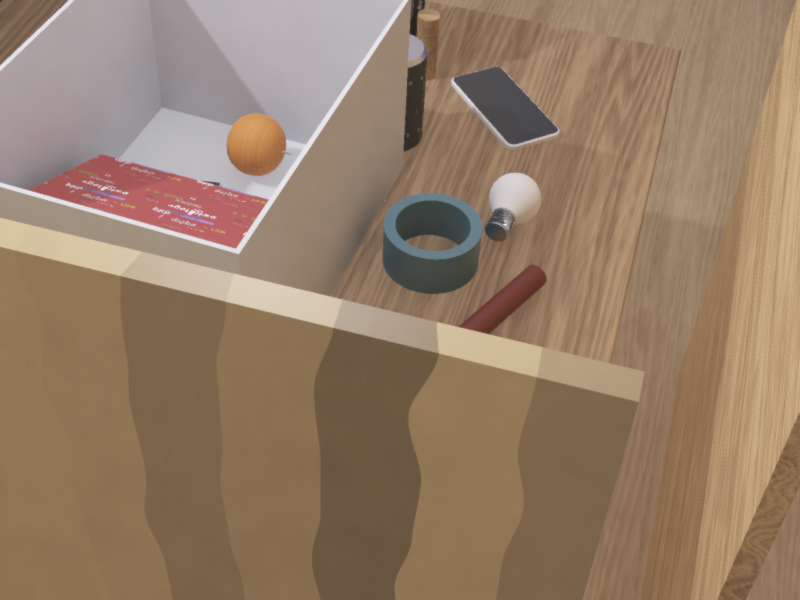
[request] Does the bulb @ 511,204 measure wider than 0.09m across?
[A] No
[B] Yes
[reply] [A] No
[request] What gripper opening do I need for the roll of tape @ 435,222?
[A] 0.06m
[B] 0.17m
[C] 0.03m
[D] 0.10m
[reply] [D] 0.10m
